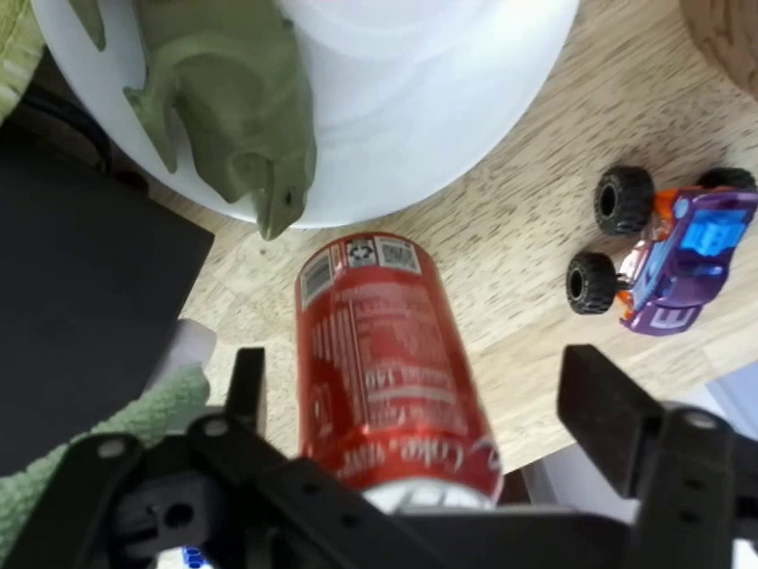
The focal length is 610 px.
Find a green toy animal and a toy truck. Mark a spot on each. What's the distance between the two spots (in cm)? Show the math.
Green toy animal: at (245, 109), depth ≈ 18.8 cm
Toy truck: at (686, 251), depth ≈ 22.7 cm
Offset in the image plane ≈ 16.5 cm
Depth offset = 22.7 - 18.8 = 3.9 cm
Total distance = √(offset in the image plane² + depth offset²) = √(16.5² + 3.9²) = 17.0 cm
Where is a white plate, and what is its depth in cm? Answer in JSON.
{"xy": [428, 158], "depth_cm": 23.0}
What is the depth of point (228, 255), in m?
0.28
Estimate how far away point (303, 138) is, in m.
0.21
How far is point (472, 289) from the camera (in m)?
0.29
